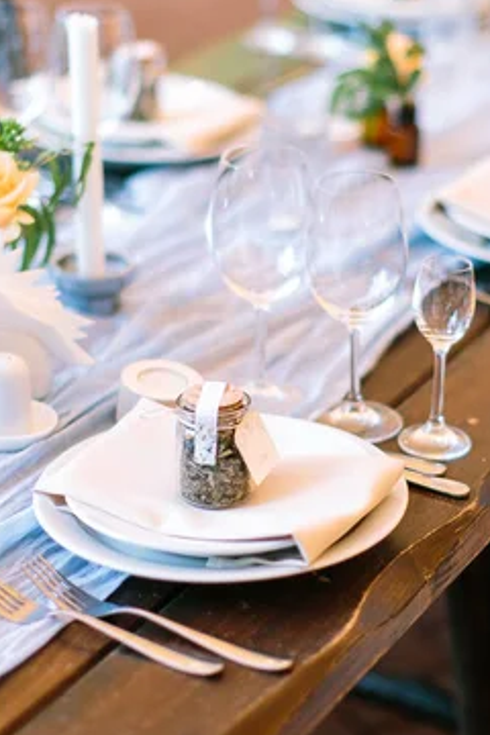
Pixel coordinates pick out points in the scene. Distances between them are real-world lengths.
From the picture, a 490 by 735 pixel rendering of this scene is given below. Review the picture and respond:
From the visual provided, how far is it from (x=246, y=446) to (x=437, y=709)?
130 cm

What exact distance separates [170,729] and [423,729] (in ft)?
5.11

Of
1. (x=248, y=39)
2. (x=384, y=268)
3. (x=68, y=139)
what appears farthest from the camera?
(x=248, y=39)

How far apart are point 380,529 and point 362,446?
12 cm

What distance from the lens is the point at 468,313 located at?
1516mm

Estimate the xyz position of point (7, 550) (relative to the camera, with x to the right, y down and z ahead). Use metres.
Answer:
(-0.19, 0.15, 1.33)

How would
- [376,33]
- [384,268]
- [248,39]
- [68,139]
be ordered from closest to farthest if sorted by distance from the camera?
[384,268]
[68,139]
[376,33]
[248,39]

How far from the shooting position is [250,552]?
49.6 inches

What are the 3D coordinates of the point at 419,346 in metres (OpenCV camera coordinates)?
(0.18, -0.02, 1.75)

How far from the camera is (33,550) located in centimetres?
133

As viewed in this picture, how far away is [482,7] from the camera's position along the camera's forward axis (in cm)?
284

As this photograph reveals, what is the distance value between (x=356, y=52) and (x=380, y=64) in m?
0.48

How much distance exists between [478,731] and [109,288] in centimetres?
73

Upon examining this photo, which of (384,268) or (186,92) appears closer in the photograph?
(384,268)

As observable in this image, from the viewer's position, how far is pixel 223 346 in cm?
171

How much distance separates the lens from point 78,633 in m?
1.23

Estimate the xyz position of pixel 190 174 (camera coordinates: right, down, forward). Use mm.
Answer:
(-70, -250, 2144)

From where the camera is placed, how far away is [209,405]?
130cm

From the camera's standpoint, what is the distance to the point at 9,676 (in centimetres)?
118

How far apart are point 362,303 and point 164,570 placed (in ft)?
1.31

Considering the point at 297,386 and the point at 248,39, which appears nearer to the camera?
the point at 297,386

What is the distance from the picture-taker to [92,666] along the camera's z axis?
1.20 metres
